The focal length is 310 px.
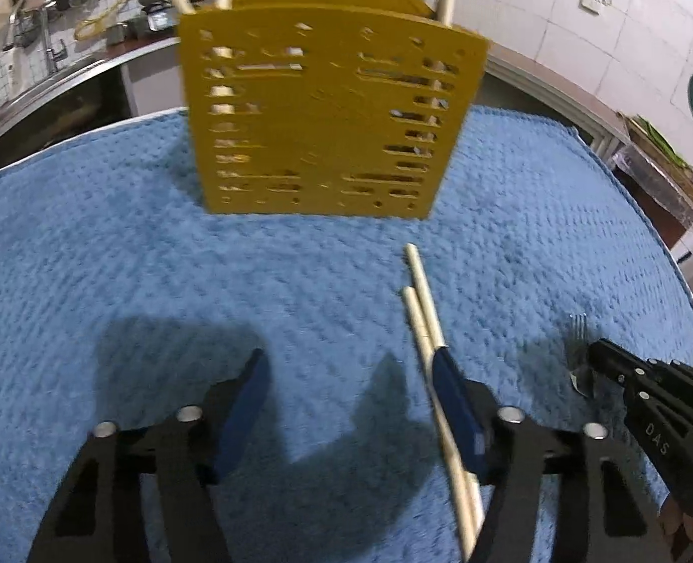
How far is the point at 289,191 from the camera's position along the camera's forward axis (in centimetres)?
18.1

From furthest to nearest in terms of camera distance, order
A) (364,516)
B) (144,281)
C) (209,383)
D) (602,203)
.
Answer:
(602,203) > (144,281) > (209,383) > (364,516)

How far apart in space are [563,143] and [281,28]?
464 millimetres

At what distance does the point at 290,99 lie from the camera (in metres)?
0.13

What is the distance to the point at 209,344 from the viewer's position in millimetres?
140

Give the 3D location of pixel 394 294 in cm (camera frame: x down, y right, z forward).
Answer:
(0.7, 2.7, 17.0)

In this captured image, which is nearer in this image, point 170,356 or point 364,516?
point 364,516

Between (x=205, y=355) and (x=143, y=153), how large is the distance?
211 millimetres

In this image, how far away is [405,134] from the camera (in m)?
0.15

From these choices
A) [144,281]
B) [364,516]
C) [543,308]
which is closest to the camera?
[364,516]

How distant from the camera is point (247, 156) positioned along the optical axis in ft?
0.52

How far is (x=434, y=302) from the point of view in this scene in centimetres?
17.0

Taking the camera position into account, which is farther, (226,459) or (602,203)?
(602,203)

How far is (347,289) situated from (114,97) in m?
1.00

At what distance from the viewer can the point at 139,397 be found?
118mm

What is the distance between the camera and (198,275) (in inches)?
6.34

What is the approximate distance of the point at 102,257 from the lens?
0.16m

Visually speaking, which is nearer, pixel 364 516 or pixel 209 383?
pixel 364 516

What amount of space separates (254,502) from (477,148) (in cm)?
34.6

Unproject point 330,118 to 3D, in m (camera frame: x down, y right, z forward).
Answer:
(-0.083, -0.008, 0.143)

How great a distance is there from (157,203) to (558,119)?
1049mm

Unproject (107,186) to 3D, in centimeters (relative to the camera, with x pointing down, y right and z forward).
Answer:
(-7.8, -20.1, 19.4)

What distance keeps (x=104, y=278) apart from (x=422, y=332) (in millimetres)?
191
